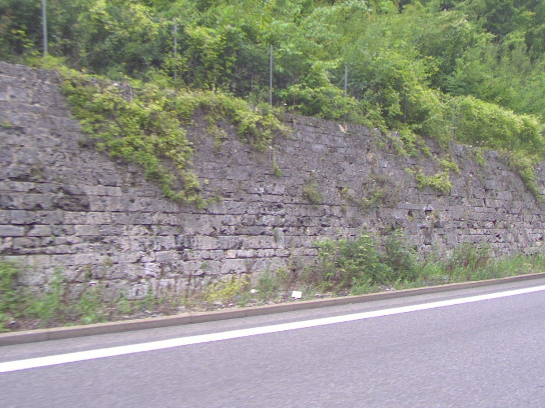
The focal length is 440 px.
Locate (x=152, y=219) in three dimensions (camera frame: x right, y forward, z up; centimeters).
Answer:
(-209, 743, -25)

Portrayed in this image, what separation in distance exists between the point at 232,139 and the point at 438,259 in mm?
6716

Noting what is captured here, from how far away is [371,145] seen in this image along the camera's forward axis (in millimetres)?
11768

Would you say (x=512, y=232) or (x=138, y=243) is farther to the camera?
(x=512, y=232)

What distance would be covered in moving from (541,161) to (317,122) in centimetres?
1216

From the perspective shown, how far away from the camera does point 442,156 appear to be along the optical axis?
1386cm

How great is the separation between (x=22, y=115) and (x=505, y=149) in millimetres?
16735

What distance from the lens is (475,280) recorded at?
11.4 m

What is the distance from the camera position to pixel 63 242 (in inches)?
252

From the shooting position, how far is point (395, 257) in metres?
10.4

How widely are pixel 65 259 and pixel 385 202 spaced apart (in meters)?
7.95

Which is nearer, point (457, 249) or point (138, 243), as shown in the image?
point (138, 243)

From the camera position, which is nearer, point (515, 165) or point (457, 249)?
point (457, 249)

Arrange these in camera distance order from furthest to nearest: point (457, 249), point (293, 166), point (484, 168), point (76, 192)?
point (484, 168), point (457, 249), point (293, 166), point (76, 192)

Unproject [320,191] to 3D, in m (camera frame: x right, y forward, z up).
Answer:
(1.06, 10.17, 0.25)

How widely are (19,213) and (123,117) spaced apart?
240 cm

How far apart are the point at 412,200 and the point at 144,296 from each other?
8.31m

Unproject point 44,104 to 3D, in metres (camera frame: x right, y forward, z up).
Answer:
(-3.69, 6.78, 1.56)

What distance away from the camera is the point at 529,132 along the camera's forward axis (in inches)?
798

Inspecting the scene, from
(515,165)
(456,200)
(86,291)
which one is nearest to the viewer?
(86,291)

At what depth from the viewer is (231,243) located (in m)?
8.35

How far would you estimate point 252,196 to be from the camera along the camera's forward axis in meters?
8.87

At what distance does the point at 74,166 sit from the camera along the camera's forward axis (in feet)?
22.5
